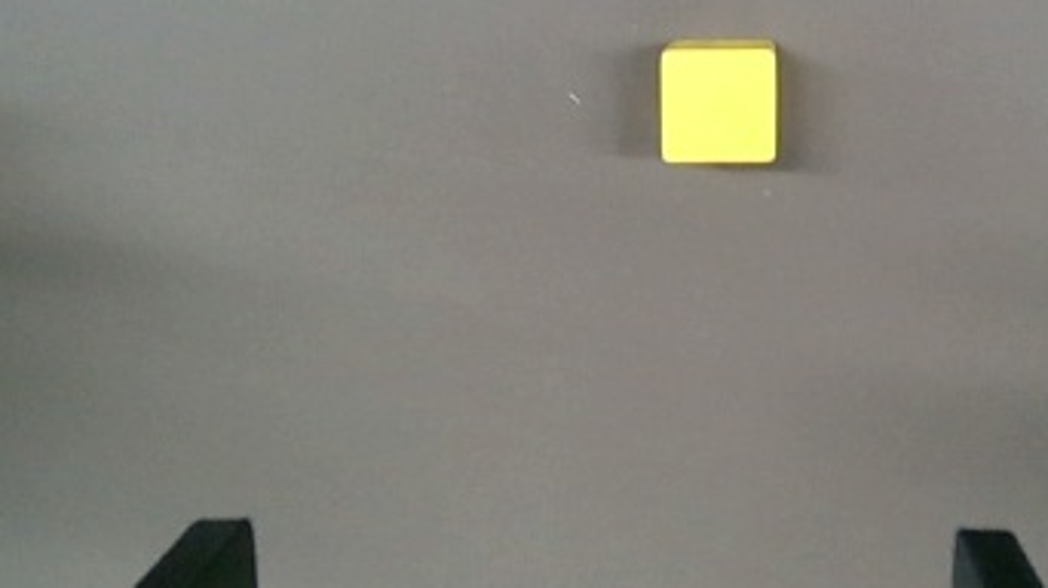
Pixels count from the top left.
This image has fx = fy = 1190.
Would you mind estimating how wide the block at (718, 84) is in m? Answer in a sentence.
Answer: The width of the block at (718, 84) is 0.049 meters.
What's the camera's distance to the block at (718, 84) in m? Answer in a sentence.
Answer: The distance from the camera to the block at (718, 84) is 0.512 meters.
